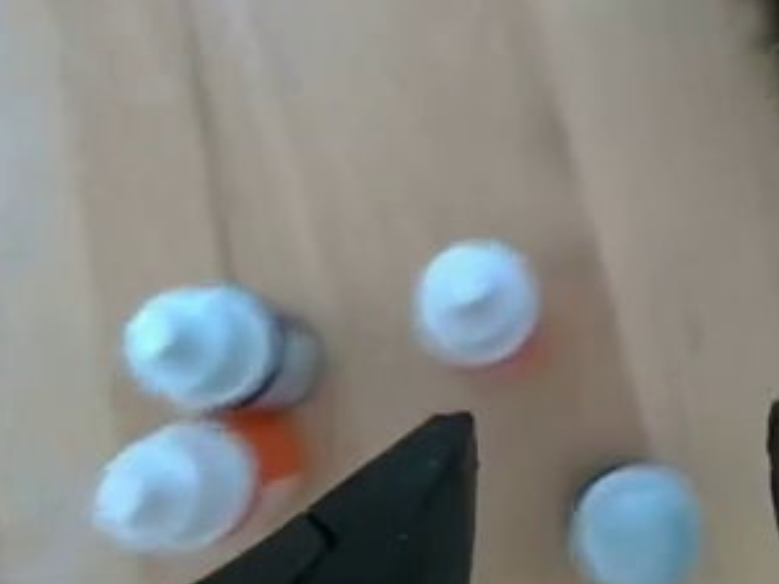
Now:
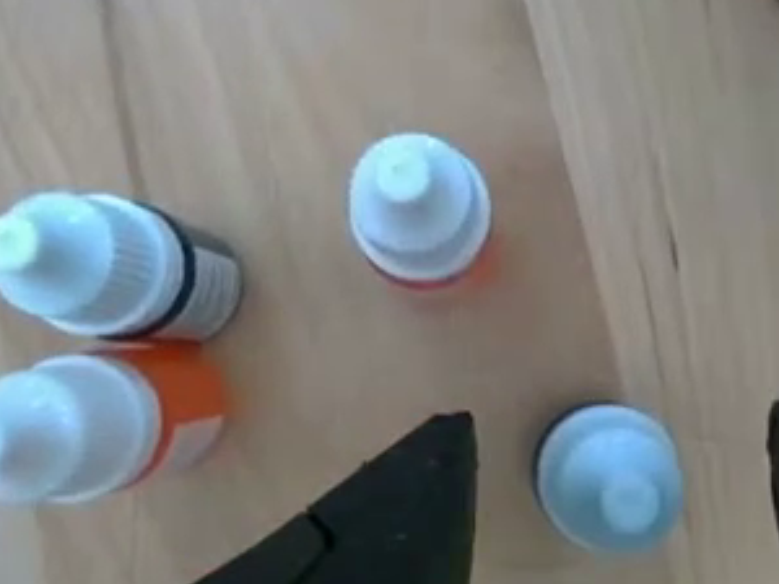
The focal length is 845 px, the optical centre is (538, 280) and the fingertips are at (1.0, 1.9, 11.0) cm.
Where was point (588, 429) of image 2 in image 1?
[618, 487]
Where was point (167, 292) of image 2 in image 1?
[264, 369]
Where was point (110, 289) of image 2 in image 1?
[222, 368]
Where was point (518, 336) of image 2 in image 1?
[558, 409]
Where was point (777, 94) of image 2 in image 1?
out of view
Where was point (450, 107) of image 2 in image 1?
[502, 214]
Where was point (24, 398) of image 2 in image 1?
[156, 461]
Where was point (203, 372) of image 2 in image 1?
[287, 435]
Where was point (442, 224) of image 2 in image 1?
[495, 318]
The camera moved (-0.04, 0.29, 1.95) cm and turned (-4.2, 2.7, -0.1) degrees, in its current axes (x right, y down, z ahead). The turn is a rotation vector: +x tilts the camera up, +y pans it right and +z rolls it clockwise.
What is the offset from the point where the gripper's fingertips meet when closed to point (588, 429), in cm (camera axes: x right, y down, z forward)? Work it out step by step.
Same point in image 1: (618, 487)
Lens distortion: small
Without the rotation = (618, 487) rotated by (4.2, -2.7, 0.1) degrees = (577, 422)
Parallax in x = 577 - 588 = -11 px
Pixels from centre = 577 - 538 = 39 px
Depth = (focal length * move right - pixels from centre * move ahead) / parallax = (845 * (-0.04) - 39 * 1.95) / (-11) = (-33.8 - 76.05) / (-11) = -109.85 / (-11) = 10.0 cm
Right of the camera = (x - centre x) * depth / focal length = (588 - 538) * 10.0 / 845 = 0.6 cm
Down from the camera = (y - centre y) * depth / focal length = (429 - 280) * 10.0 / 845 = 1.8 cm
Offset = (right, down, depth) - fingertips = (0.6, 1.8, 10.0) - (1.0, 1.9, 11.0) = (-0.4, -0.1, -1.0) cm
Would the fingertips close on that exact spot? yes
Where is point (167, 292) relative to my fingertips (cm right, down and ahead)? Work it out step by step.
Same point in image 1: (264, 369)
Lens distortion: small
Without the rotation = (264, 369) rotated by (4.2, -2.7, 0.1) degrees = (221, 307)
Parallax in x = 221 - 167 = 54 px
Pixels from centre = 221 - 538 = -317 px
Depth = (focal length * move right - pixels from centre * move ahead) / parallax = (845 * (-0.04) - (-317) * 1.95) / 54 = (-33.8 - (-618.15)) / 54 = 584.35 / 54 = 10.8 cm
Right of the camera = (x - centre x) * depth / focal length = (167 - 538) * 10.8 / 845 = -4.7 cm
Down from the camera = (y - centre y) * depth / focal length = (292 - 280) * 10.8 / 845 = 0.2 cm
Offset = (right, down, depth) - fingertips = (-4.7, 0.2, 10.8) - (1.0, 1.9, 11.0) = (-5.7, -1.7, -0.2) cm
Would the fingertips close on that exact spot? no
